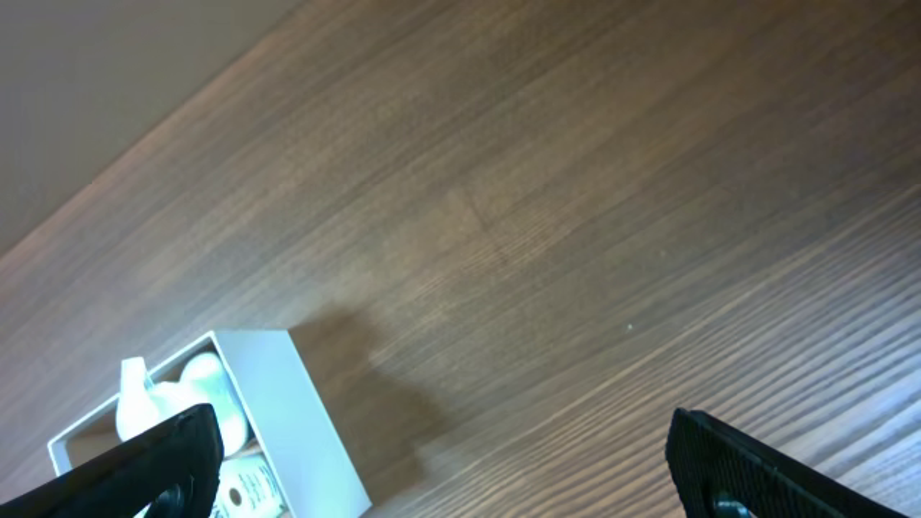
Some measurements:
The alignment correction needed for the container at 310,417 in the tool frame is 132 millimeters to the left and 232 millimeters down.
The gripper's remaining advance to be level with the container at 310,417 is 245 millimeters.
